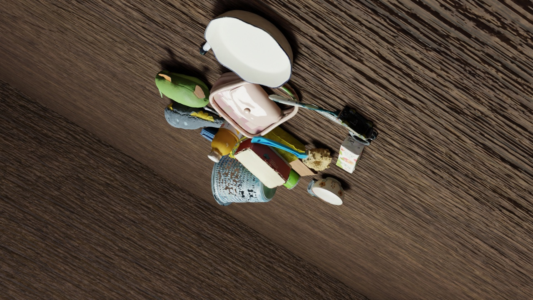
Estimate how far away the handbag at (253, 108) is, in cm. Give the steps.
Edges: (215, 81), (286, 121)
Physical span parallel to the image plane ≈ 21.1 cm
Span in the image = √((286 − 215)² + (121 − 81)²) = 81 px
Focal length ≈ 380 px
Distance from the camera = focal length × physical span ÷ span in the image = 380 × 21.1 ÷ 81 = 99.0 cm
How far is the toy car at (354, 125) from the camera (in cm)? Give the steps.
Edges: (340, 111), (376, 136)
Physical span parallel to the image plane ≈ 10.1 cm
Span in the image = √((376 − 340)² + (136 − 111)²) = 44 px
Distance from the camera = focal length × physical span ÷ span in the image = 380 × 10.1 ÷ 44 = 87.2 cm
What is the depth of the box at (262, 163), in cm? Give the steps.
Edges: (240, 142), (285, 182)
Physical span parallel to the image plane ≈ 17.8 cm
Span in the image = √((285 − 240)² + (182 − 142)²) = 60 px
Distance from the camera = focal length × physical span ÷ span in the image = 380 × 17.8 ÷ 60 = 112.7 cm
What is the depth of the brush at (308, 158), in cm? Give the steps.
Edges: (251, 141), (331, 157)
Physical span parallel to the image plane ≈ 23.6 cm
Span in the image = √((331 − 251)² + (157 − 141)²) = 82 px
Distance from the camera = focal length × physical span ÷ span in the image = 380 × 23.6 ÷ 82 = 109.4 cm
